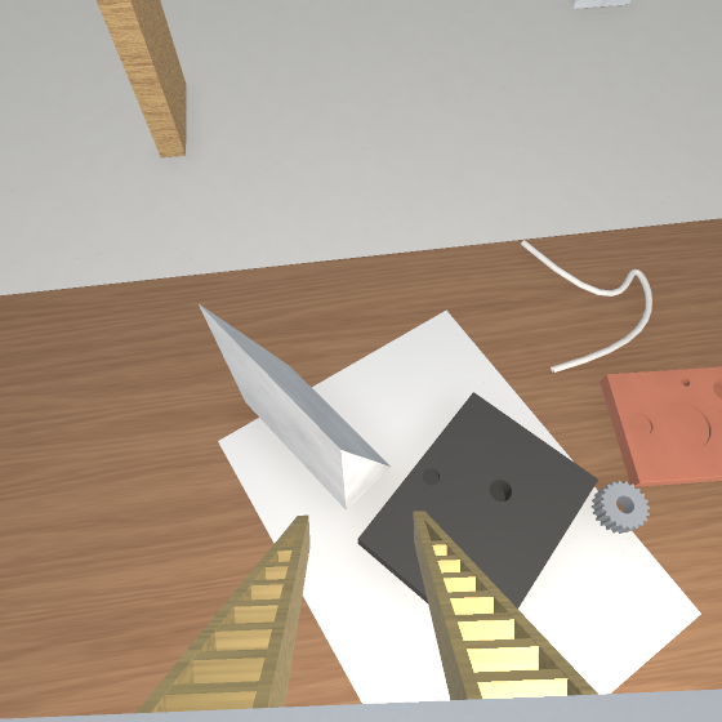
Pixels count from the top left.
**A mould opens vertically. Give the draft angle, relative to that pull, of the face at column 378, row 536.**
approximately 90°

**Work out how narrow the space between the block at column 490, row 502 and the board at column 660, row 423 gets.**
approximately 0.045 m

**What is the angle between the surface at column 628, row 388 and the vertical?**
approximately 90°

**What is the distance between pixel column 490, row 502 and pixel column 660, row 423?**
approximately 0.197 m

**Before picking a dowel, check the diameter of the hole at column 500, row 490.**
approximately 0.020 m

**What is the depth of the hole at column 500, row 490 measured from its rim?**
approximately 0.025 m

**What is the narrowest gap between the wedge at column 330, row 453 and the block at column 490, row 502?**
approximately 0.020 m

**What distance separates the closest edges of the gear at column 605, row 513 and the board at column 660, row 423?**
approximately 0.008 m

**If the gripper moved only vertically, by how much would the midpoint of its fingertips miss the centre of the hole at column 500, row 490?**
approximately 0.155 m

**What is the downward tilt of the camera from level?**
approximately 63°

